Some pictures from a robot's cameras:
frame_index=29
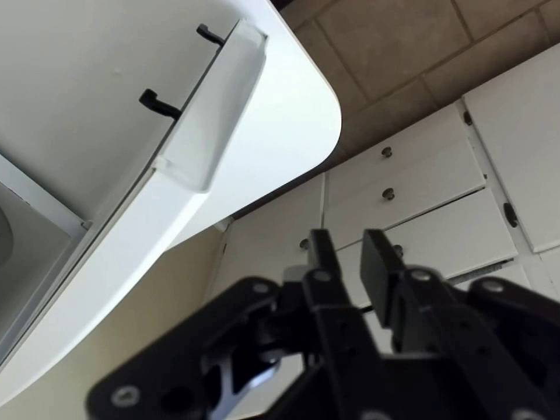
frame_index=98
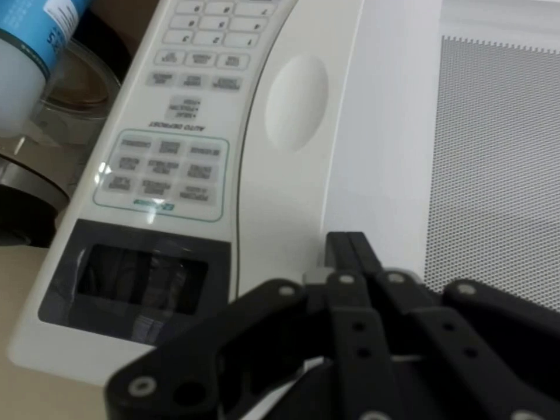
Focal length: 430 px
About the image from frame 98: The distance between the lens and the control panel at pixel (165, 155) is 22cm.
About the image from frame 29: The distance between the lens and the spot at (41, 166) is 61cm.
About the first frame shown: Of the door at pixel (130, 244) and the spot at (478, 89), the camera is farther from the spot at (478, 89).
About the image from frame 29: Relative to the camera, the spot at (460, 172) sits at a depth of 112cm.
